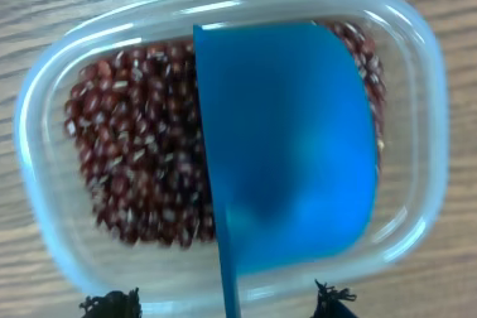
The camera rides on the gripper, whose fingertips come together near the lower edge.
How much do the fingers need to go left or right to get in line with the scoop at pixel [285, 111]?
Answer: 1.7 centimetres to the right
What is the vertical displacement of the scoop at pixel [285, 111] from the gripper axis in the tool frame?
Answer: 3.2 centimetres up
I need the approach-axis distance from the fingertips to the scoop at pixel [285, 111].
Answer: 5.4 centimetres
